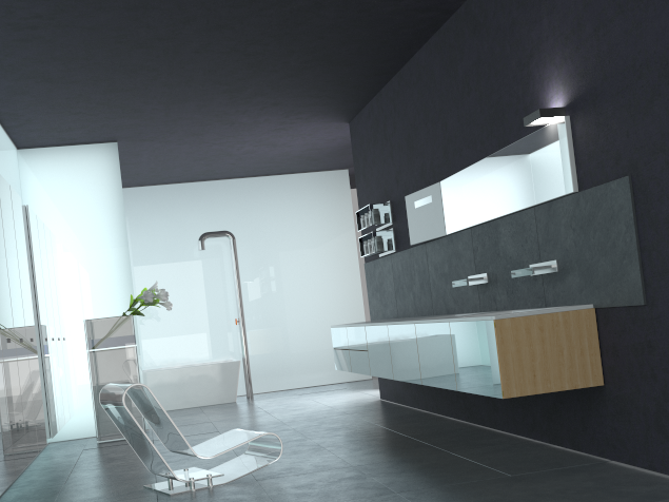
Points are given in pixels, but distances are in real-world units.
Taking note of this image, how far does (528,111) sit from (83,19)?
3.59 meters

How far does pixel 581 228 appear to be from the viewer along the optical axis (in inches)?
255

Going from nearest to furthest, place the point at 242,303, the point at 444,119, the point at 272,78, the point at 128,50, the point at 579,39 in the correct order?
1. the point at 579,39
2. the point at 128,50
3. the point at 444,119
4. the point at 272,78
5. the point at 242,303

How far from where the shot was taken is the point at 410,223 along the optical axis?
1006 cm

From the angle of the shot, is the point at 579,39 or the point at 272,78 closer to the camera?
the point at 579,39

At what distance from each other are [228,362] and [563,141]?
30.5 feet

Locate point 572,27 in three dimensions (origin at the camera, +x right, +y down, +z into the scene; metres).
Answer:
(1.60, -1.50, 6.40)

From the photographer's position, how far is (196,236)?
636 inches

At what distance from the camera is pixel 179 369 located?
48.3 feet

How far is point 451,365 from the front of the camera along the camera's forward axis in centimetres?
720

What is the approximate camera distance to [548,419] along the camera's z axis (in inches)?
289

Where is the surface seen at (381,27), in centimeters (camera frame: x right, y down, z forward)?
(43, -205, 873)

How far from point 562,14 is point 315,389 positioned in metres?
10.1

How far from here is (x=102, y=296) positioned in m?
12.0

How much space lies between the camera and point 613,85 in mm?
5936

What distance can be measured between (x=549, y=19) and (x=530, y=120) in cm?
72

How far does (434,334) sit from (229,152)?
716cm

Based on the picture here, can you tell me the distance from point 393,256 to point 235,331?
5.62 m

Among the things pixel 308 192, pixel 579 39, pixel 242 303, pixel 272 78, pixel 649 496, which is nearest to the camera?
pixel 649 496

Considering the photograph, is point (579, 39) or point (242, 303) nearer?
point (579, 39)

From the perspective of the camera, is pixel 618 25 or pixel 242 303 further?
pixel 242 303

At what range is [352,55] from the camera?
9.52 meters

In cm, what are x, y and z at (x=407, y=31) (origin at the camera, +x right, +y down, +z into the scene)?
(68, -206, 892)
